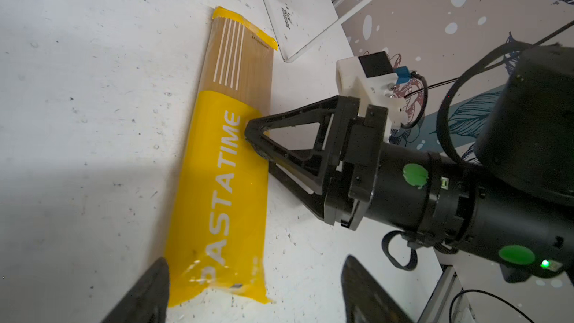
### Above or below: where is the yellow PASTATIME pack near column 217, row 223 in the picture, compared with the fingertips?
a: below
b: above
b: above

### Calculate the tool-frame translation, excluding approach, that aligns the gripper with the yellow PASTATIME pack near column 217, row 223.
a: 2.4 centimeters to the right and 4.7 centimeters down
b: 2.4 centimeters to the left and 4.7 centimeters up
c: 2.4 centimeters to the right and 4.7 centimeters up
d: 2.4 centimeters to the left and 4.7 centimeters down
d: 2.4 centimeters to the left and 4.7 centimeters down

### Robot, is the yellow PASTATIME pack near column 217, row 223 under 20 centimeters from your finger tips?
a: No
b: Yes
b: Yes

